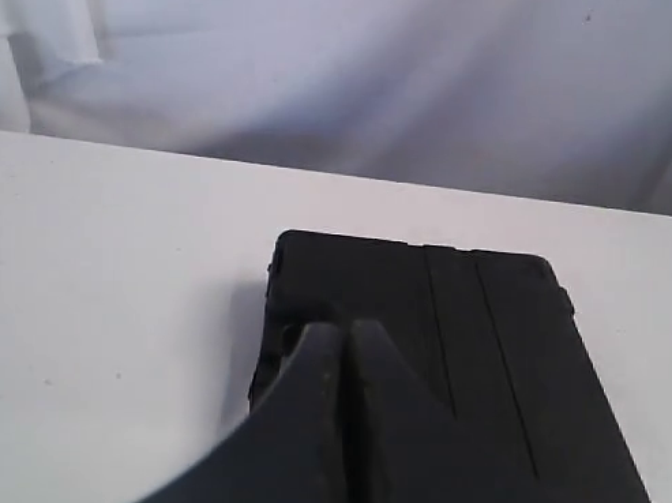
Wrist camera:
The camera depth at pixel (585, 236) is 0.65 meters.
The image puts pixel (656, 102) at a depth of 0.83 meters.
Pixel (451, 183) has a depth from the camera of 0.91 meters.
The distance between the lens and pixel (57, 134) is 0.86 meters.
